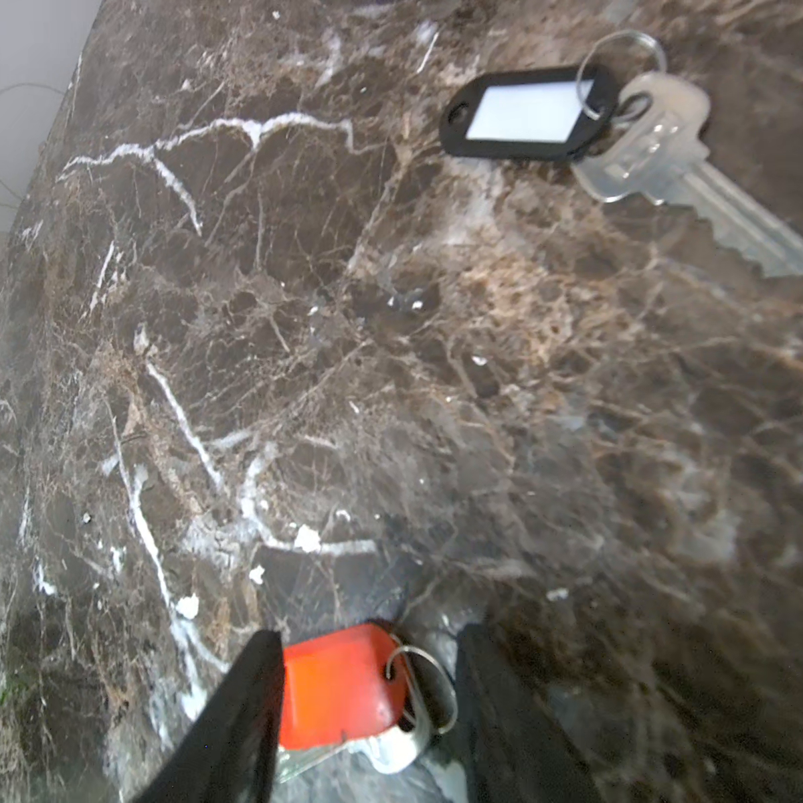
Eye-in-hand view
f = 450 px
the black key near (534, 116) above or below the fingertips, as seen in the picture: above
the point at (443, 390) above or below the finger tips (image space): above
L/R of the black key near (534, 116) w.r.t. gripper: right
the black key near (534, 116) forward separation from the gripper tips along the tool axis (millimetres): 67
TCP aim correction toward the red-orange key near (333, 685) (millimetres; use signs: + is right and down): [-7, 15]
